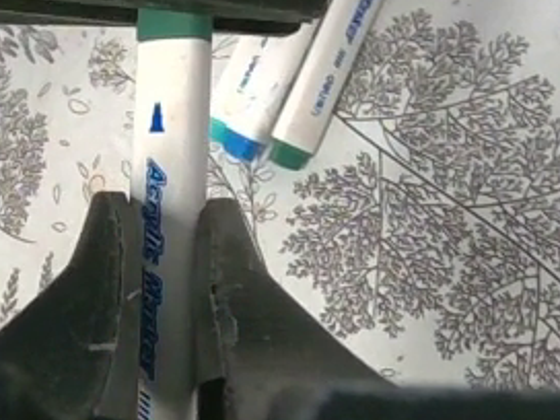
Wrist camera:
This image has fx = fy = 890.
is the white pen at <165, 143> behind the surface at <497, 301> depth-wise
Nope.
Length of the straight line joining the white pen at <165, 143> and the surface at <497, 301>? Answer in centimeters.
11.8 cm.
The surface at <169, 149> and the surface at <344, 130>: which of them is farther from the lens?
The surface at <344, 130>.
